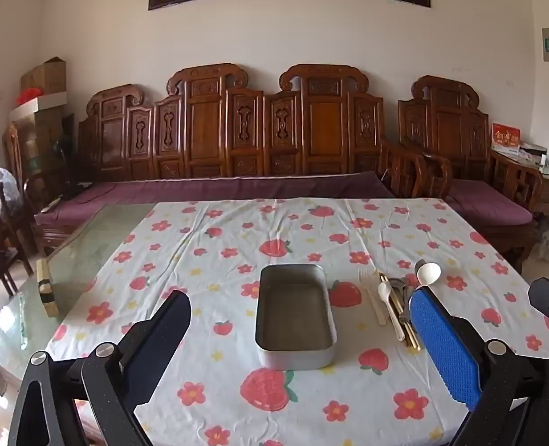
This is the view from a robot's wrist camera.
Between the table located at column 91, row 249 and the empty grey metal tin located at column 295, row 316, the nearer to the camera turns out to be the empty grey metal tin.
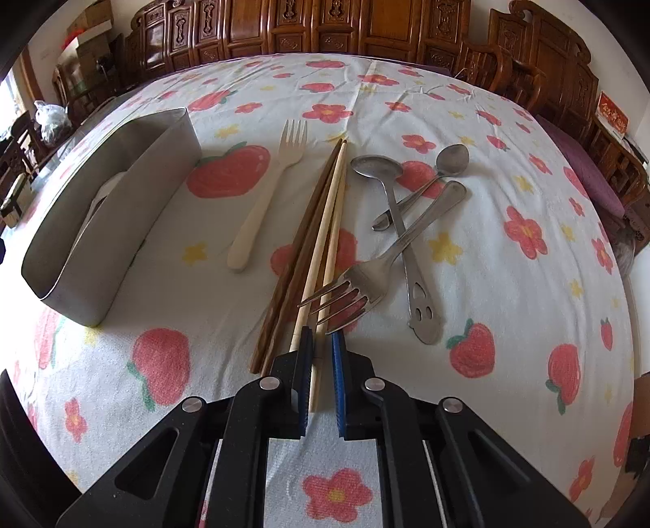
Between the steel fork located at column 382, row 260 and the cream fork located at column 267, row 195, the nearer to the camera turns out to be the steel fork.
